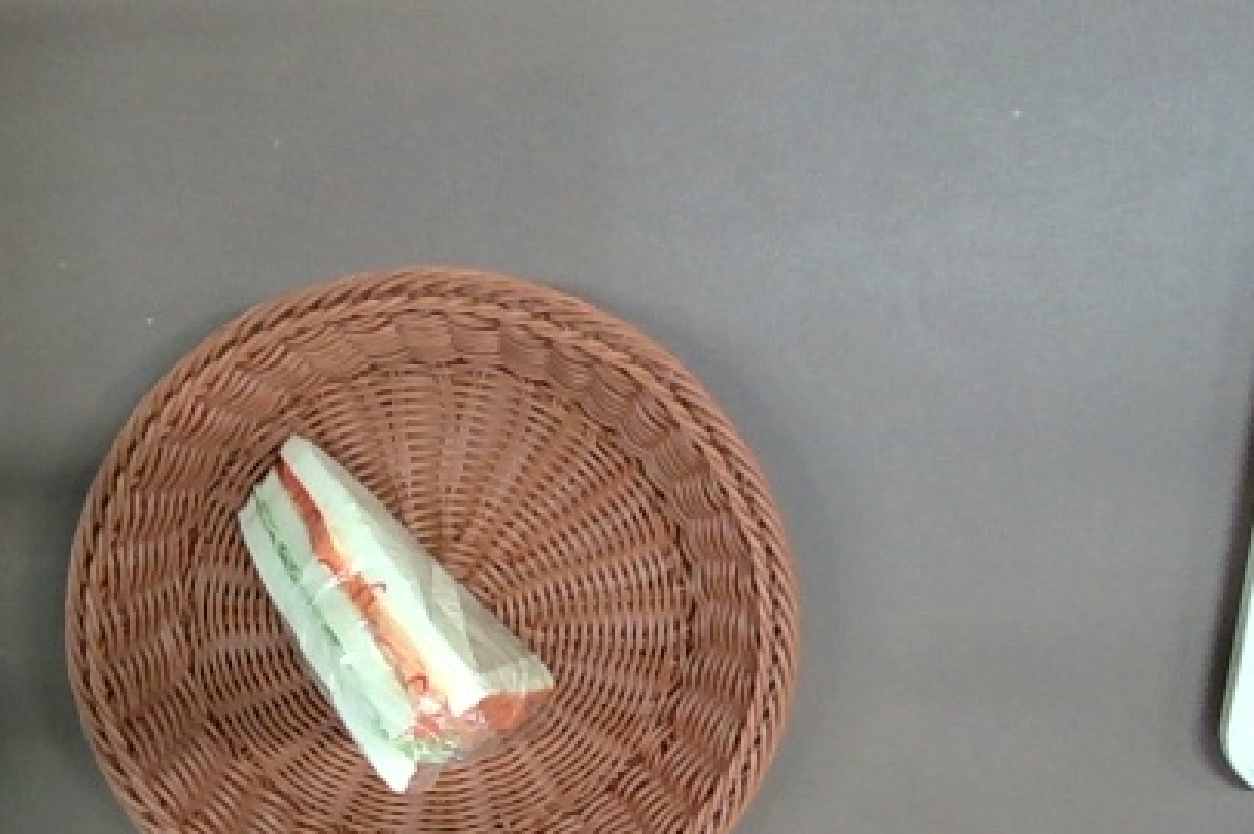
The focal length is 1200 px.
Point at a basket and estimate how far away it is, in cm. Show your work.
Position in the image: (551, 452)
Edge pixels: (69, 620), (795, 620)
Size in pixels = 795 - 69 = 726 px
Actual size ≈ 28.9 cm
Distance from the camera = focal length · actual size / size in pixels = 1200 · 28.9 / 726 = 47.8 cm
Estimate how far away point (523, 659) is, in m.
0.473
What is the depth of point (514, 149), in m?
0.491
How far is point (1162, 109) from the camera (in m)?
0.492
